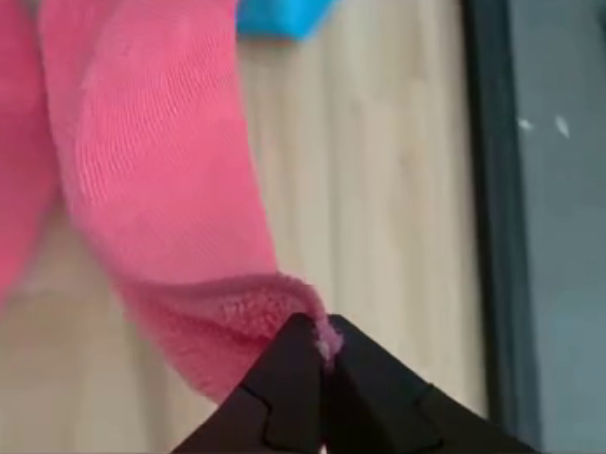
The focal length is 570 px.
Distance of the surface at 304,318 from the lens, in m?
0.104 meters

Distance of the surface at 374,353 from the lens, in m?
0.087 meters

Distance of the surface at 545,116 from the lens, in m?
1.841 meters

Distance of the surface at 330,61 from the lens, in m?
0.402 meters

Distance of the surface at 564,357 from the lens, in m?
1.795 meters

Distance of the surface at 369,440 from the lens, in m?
0.073 meters

